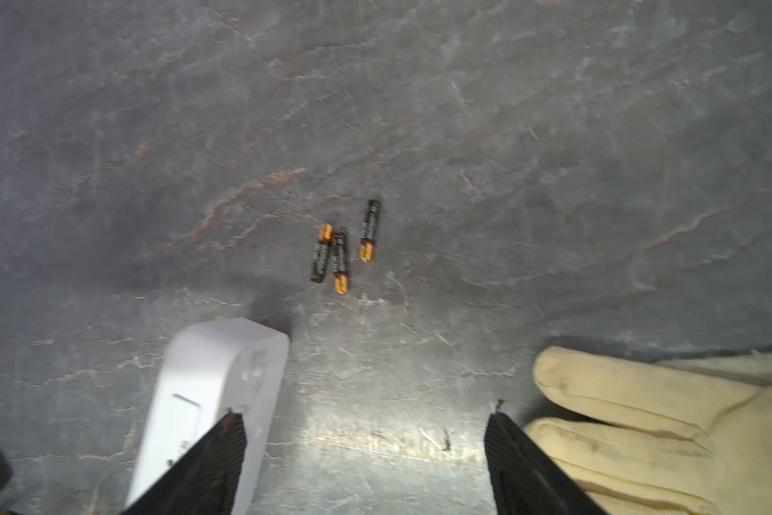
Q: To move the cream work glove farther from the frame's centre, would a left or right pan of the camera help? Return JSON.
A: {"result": "left"}
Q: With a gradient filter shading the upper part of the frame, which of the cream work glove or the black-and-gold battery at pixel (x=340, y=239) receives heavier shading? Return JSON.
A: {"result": "the black-and-gold battery"}
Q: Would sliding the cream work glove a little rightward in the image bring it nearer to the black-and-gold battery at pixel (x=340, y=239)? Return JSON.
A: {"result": "no"}
